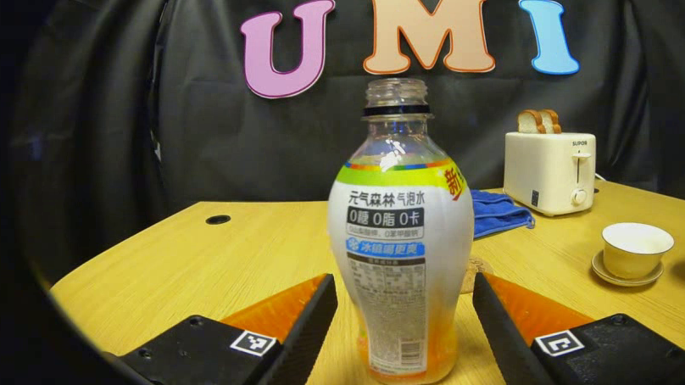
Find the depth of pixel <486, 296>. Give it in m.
0.116 m or so.
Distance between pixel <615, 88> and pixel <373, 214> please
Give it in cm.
Roughly 90.2 cm.
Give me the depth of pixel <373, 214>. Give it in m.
It's about 0.088 m away.
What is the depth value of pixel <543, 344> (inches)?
Around 2.3 in.
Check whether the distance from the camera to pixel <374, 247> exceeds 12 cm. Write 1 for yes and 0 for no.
0
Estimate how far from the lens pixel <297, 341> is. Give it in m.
It's about 0.093 m away.
